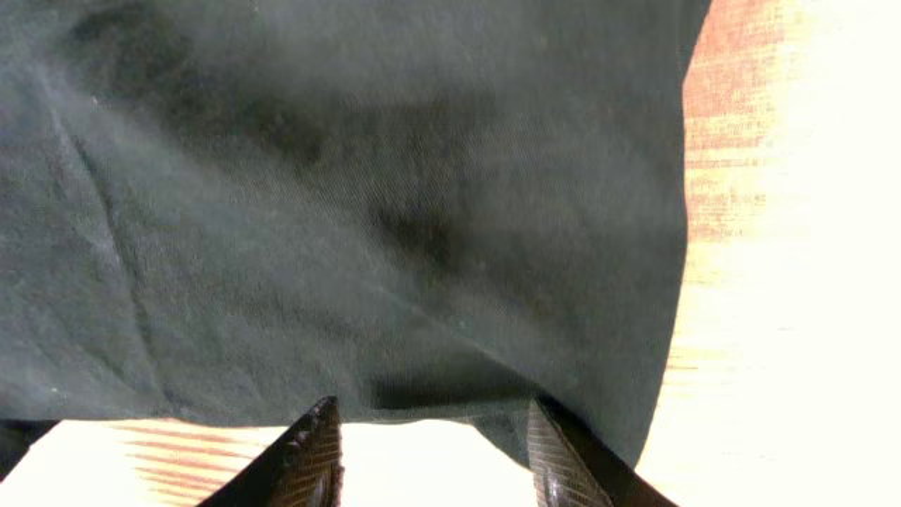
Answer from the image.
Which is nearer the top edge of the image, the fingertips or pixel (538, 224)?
pixel (538, 224)

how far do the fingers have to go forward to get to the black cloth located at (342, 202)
6.8cm

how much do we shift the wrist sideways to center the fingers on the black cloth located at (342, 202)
left 3.3cm

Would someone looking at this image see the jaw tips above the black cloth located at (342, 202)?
no

